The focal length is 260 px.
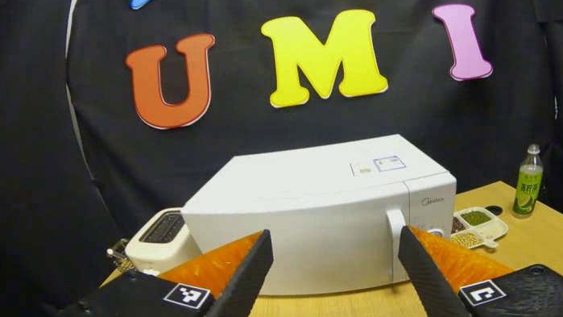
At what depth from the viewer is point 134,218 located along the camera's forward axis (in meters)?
0.814

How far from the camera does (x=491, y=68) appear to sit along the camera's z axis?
582 mm

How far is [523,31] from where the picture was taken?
0.492 m

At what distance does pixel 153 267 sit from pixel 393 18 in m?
0.924

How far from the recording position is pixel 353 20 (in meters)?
0.637

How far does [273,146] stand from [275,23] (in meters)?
0.409

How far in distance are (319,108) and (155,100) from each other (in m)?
0.503

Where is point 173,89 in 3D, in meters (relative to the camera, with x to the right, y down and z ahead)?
(-0.333, -0.215, 0.701)

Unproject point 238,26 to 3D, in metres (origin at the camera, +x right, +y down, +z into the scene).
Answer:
(-0.148, -0.427, 0.658)

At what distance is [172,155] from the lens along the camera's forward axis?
0.745m

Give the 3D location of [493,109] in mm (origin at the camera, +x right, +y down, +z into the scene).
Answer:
(695, -165, 625)

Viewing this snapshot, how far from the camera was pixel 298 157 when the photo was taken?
0.505 meters

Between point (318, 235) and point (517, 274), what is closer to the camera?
point (517, 274)

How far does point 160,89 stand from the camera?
0.698 metres

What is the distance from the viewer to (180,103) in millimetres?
710

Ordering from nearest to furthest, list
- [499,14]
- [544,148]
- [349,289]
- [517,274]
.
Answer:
1. [517,274]
2. [349,289]
3. [499,14]
4. [544,148]

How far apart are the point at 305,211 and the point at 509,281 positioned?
272 mm

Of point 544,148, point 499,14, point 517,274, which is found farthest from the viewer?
point 544,148

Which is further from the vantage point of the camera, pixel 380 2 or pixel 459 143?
pixel 459 143

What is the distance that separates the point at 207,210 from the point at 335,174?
20.0 cm

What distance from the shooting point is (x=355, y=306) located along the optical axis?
1.222 feet

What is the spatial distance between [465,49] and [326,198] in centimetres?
72.2

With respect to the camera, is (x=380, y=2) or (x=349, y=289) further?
(x=380, y=2)
